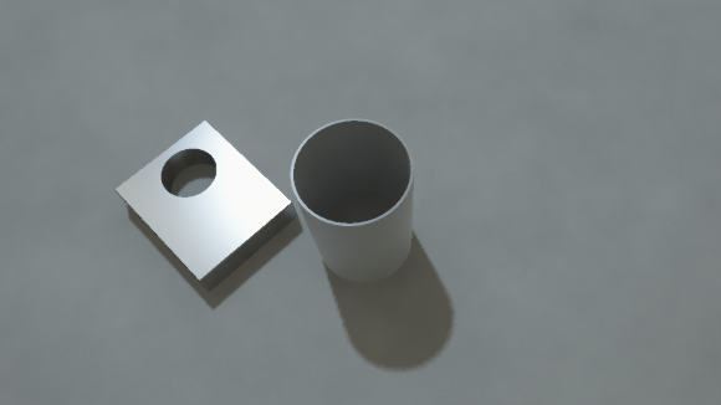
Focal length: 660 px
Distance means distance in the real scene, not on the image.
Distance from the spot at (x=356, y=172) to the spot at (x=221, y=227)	6.5 centimeters
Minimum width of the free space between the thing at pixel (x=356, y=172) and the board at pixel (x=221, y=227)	1.2 centimeters
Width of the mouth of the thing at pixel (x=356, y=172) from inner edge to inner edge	4.4 centimeters
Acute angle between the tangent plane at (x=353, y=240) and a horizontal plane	89 deg
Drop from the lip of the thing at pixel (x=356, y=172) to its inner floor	5.7 centimeters
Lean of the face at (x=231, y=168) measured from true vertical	90 deg
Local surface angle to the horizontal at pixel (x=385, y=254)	88 deg
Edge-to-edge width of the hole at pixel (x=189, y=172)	2.6 centimeters
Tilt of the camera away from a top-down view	27 deg
